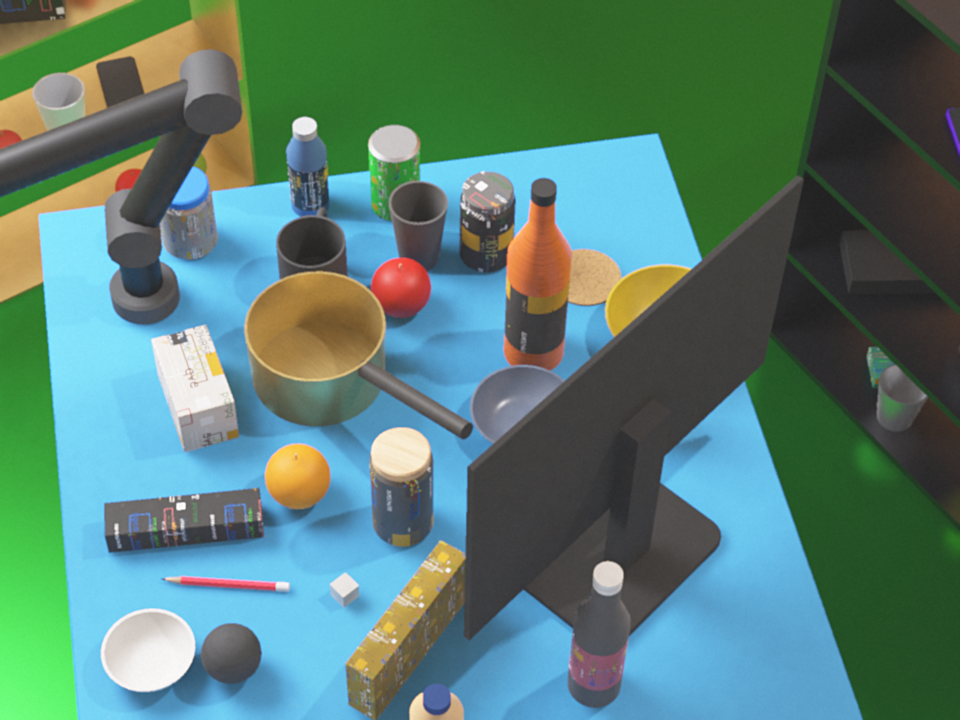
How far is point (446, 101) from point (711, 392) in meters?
1.77

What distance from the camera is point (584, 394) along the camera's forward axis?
1.91m

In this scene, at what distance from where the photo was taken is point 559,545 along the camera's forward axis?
6.908 ft

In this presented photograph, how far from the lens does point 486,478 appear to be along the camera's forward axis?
1.84 meters

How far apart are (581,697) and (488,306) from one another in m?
0.58

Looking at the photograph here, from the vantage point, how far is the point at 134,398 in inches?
94.58

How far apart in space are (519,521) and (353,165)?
1.88m

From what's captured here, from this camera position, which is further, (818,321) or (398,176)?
(818,321)

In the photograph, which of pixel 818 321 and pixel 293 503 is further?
pixel 818 321

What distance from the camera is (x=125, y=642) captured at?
2.18 metres

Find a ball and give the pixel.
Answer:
[231,653]

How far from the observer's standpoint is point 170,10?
401.1 cm

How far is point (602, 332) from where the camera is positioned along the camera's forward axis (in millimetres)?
2479

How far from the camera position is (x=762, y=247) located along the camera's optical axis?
2.07 meters

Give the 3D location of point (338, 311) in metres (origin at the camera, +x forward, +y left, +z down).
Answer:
(2.457, 0.178, -0.061)

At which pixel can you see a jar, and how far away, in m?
[401, 487], 2.174 m

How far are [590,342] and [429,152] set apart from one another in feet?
4.54

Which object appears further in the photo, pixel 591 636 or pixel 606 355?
pixel 591 636

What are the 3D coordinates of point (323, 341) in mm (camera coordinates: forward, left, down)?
(2457, 197, -23)
